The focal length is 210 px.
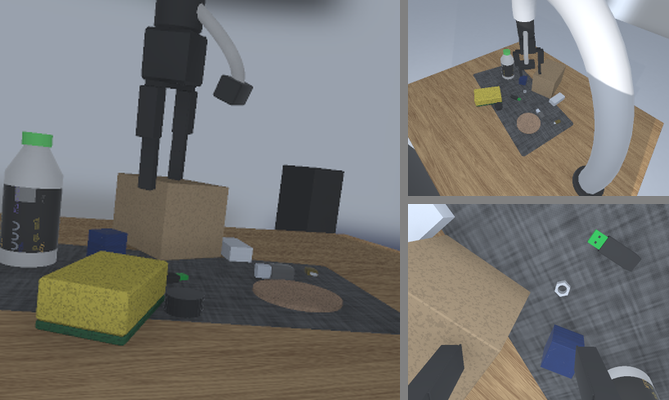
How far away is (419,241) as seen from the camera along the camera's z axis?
6.22 inches

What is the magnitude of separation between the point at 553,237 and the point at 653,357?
0.158m

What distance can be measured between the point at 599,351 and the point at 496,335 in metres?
0.135

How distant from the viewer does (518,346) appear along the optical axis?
0.773 feet

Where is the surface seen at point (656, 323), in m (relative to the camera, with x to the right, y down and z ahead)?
(0.113, 0.021, 0.200)

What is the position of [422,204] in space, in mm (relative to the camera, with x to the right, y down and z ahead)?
(-95, -80, 168)

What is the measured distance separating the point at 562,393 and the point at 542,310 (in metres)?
0.112

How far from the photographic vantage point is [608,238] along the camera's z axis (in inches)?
6.67

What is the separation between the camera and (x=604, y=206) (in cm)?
16.7

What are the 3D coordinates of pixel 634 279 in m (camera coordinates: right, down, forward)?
(0.086, -0.020, 0.187)

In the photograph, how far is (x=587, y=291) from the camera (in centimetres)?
19.7

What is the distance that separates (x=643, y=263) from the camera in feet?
0.591

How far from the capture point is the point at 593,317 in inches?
8.17

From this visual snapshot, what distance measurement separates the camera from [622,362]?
223mm

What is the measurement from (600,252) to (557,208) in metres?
0.052

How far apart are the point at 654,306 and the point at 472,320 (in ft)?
0.536

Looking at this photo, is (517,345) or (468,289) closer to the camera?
(468,289)

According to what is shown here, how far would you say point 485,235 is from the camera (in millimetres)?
190

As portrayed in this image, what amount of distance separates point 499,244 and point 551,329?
0.102 m
